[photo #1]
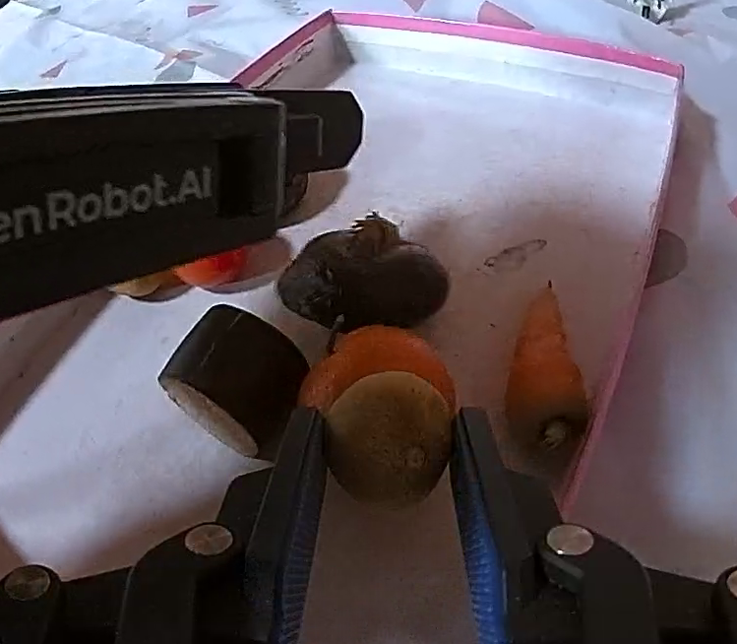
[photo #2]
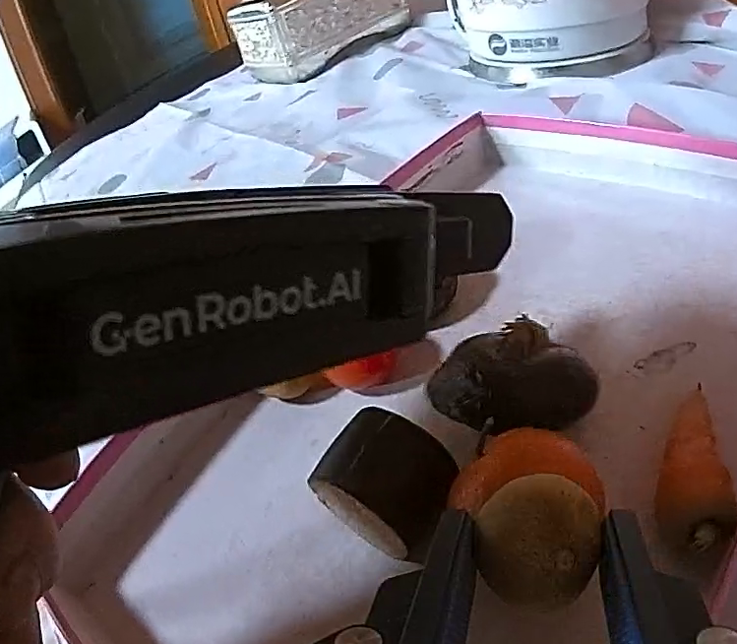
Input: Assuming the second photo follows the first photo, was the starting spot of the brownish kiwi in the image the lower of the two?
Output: no
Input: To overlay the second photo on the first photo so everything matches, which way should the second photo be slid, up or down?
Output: up
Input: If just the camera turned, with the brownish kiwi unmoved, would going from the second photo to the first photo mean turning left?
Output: no
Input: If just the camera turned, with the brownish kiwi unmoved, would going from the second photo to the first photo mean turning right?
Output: yes
